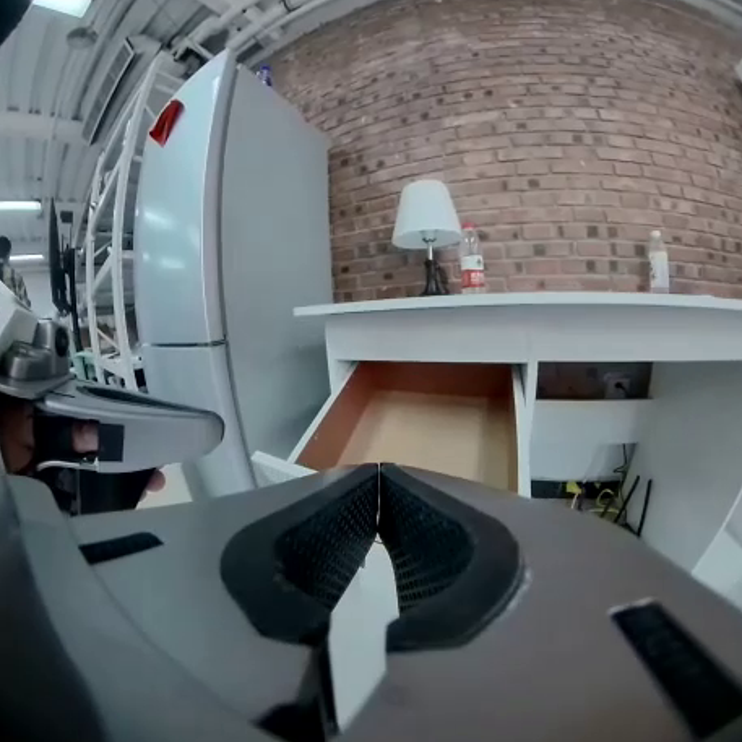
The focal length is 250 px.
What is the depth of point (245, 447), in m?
0.555
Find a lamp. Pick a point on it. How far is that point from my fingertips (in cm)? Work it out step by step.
Where the fingertips would meet: at (362, 458), depth ≈ 10.7 cm
Lamp: at (426, 223), depth ≈ 61.2 cm
Ahead = object depth - fingertip depth = 61.2 - 10.7 = 50.5 cm
Right of the fingertips ≈ 13.6 cm
Down from the fingertips ≈ -37.3 cm
Total distance = √(ahead² + right² + down²) = √(50.5² + 13.6² + (-37.3)²) = 64.2 cm
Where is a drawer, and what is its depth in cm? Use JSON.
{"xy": [426, 418], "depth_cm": 43.8}
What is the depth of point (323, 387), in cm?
89.5
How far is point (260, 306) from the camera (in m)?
0.606
